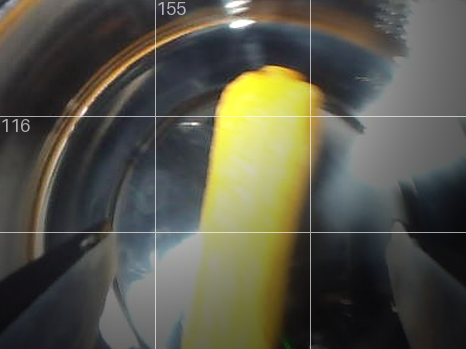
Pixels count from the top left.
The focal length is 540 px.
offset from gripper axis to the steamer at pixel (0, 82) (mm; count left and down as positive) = 90, -17
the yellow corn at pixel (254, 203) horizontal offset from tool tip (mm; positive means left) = -1
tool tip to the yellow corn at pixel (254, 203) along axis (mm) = 57
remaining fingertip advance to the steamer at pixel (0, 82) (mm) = 73
